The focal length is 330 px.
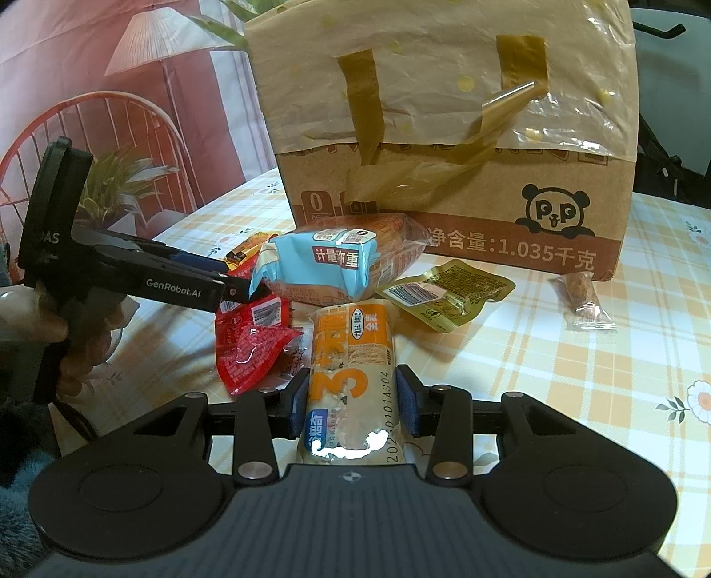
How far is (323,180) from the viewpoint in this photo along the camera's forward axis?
0.887ft

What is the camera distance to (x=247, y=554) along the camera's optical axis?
36mm

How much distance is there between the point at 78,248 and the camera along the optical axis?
0.13 meters

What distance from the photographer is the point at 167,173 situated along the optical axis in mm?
517

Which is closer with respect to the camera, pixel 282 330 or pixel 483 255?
pixel 282 330

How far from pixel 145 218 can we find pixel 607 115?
648 millimetres

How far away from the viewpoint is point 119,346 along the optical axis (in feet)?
0.82

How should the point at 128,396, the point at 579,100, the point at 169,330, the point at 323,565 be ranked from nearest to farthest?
the point at 323,565
the point at 579,100
the point at 128,396
the point at 169,330

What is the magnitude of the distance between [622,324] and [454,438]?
0.17 meters

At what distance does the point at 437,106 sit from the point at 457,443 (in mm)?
190

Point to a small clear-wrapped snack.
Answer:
(587, 303)

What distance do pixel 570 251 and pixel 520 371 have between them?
0.10 meters

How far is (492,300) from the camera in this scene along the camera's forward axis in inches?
7.68

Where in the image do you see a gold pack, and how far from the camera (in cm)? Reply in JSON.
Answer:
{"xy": [445, 294], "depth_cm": 19.9}

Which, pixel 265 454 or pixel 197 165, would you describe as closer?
pixel 265 454

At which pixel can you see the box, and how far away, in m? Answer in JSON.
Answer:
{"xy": [445, 147], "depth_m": 0.192}

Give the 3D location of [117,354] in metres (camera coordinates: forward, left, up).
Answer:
(0.240, 0.213, -0.054)

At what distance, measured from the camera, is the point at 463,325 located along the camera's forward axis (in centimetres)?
19.0

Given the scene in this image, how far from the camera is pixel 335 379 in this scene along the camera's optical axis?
0.455 feet

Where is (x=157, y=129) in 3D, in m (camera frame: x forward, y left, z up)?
(0.471, 0.354, 0.300)
